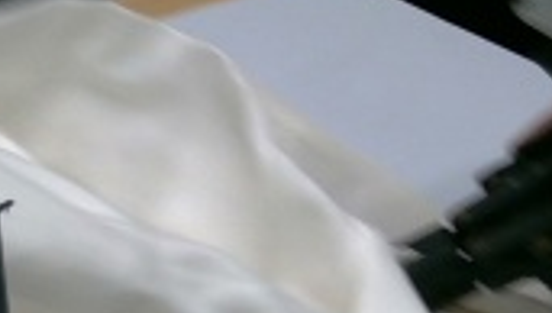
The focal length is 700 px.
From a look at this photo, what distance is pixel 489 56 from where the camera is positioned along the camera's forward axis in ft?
1.88

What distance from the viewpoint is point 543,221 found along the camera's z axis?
27.1 centimetres

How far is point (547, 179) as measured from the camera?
0.889ft

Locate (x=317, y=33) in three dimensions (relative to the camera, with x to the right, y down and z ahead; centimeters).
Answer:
(3.2, -9.7, 56.4)

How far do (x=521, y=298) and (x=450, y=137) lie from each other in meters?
0.14

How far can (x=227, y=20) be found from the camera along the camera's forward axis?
1.840 feet

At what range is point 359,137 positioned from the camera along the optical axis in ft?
1.49

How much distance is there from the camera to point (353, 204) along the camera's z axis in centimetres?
39.6

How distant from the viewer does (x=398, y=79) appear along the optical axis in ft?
1.71

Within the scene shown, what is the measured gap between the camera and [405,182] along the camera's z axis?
42.0cm

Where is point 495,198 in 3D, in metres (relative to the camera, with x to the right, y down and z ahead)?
(0.085, 0.017, 0.282)

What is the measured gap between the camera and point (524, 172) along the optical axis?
0.28m

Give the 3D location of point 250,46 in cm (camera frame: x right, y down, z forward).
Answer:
(-2.0, -8.2, 52.9)
